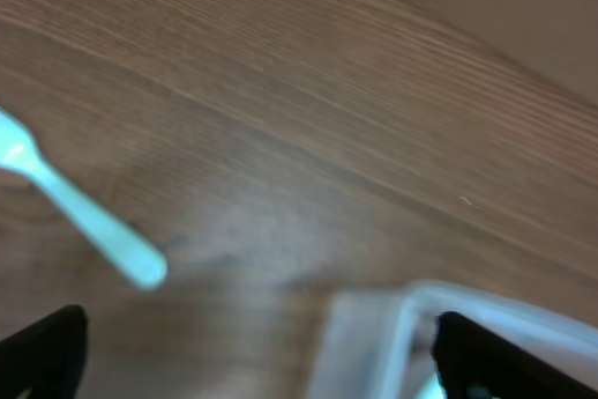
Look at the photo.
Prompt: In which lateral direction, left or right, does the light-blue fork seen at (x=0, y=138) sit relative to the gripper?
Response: left

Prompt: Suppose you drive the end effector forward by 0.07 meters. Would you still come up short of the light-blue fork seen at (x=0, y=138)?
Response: yep

